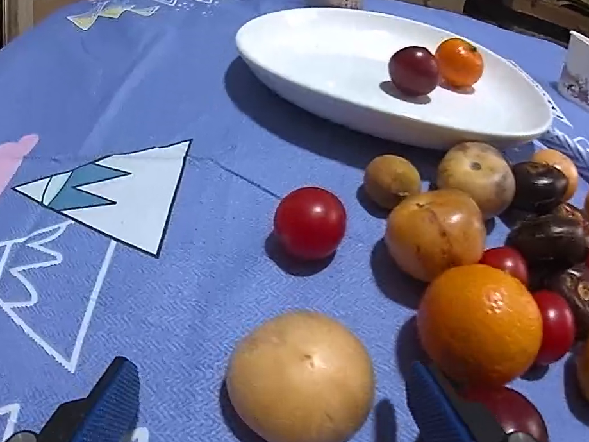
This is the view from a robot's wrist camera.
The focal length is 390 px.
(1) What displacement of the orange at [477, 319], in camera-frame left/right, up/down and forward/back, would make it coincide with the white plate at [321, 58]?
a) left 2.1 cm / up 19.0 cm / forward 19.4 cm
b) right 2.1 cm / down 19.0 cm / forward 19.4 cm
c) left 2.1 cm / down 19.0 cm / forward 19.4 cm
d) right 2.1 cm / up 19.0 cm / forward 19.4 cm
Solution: a
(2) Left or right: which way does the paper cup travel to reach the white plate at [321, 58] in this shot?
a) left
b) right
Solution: a
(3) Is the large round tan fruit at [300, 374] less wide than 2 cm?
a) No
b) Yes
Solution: a
